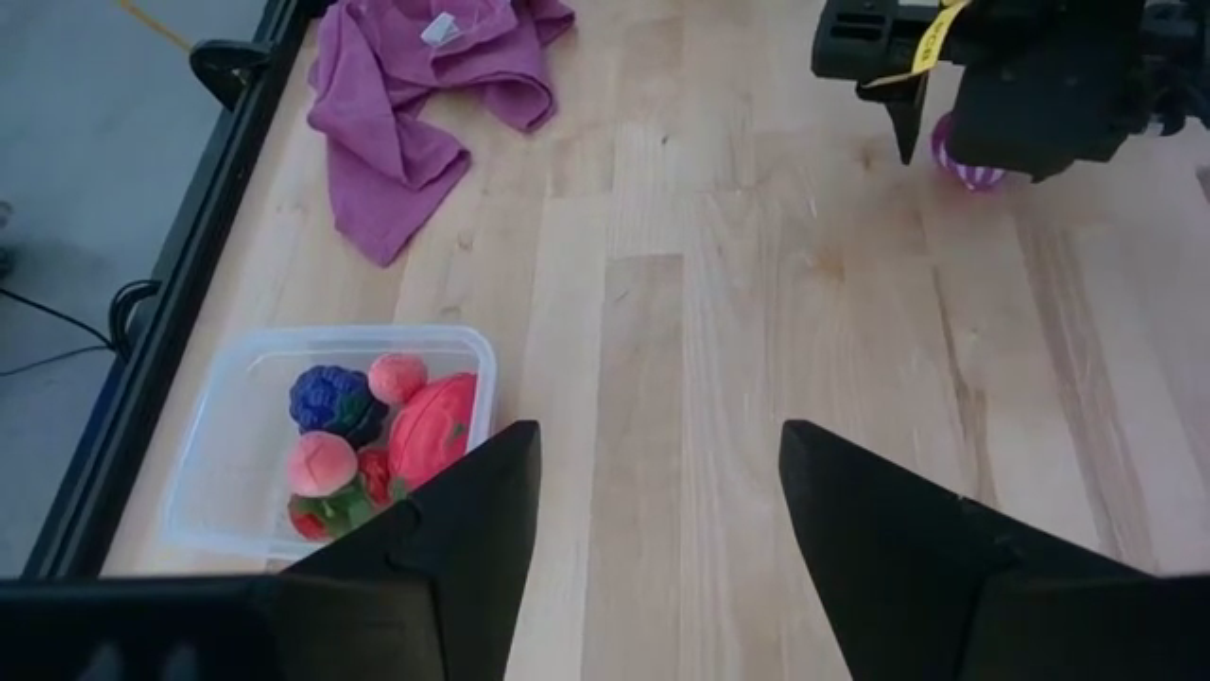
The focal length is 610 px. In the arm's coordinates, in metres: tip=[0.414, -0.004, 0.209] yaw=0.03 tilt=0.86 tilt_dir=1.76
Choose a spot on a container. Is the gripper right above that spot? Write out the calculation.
Container: pixel (224, 504)
Spot straight below the gripper: (715, 594)
Offset right in the image: about -0.266 m
Offset up in the image: about 0.049 m
Image right, in the arm's axes = (cos(yaw), sin(yaw)) = (cos(0.03), sin(0.03)) = (1.000, 0.030)
Image up, in the arm's axes = (-sin(yaw), cos(yaw)) = (-0.030, 1.000)
Move = offset right * image right + offset up * image up = -0.266 * (1.000, 0.030) + 0.049 * (-0.030, 1.000) = (-0.267, 0.041) m
Goal = tip + move = (0.414, -0.004) + (-0.267, 0.041) = (0.147, 0.037) m
Length of the move = sqrt((-0.267)^2 + 0.041^2) = 0.270 m
Lined up (within 0.02 m)? 0.270 >= 0.02, so no
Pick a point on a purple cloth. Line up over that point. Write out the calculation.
Purple cloth: pixel (397, 159)
Spot straight below the gripper: (715, 594)
Offset right in the image: about -0.200 m
Offset up in the image: about 0.292 m
Image right, in the arm's axes = (cos(yaw), sin(yaw)) = (cos(0.03), sin(0.03)) = (1.000, 0.030)
Image up, in the arm's axes = (-sin(yaw), cos(yaw)) = (-0.030, 1.000)
Move = offset right * image right + offset up * image up = -0.200 * (1.000, 0.030) + 0.292 * (-0.030, 1.000) = (-0.209, 0.286) m
Goal = tip + move = (0.414, -0.004) + (-0.209, 0.286) = (0.205, 0.282) m
Length of the move = sqrt((-0.209)^2 + 0.286^2) = 0.354 m
Lined up already (within 0.02 m)? 0.354 >= 0.02, so no
